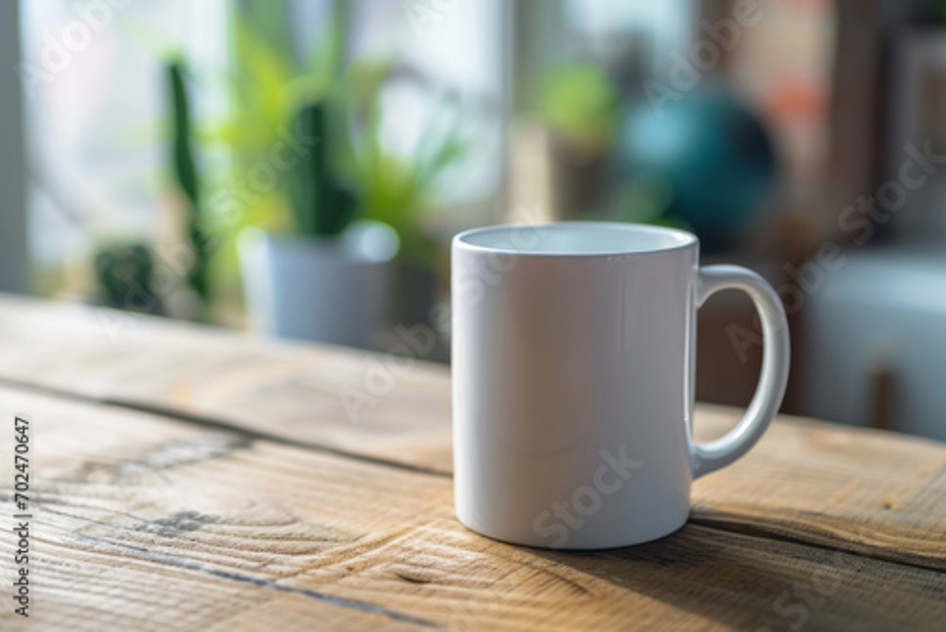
distance the white ceramic pot at (320, 282) to the white coffee mug at (589, 381) = 638 mm
front-most of the white coffee mug, the white ceramic pot = the white coffee mug
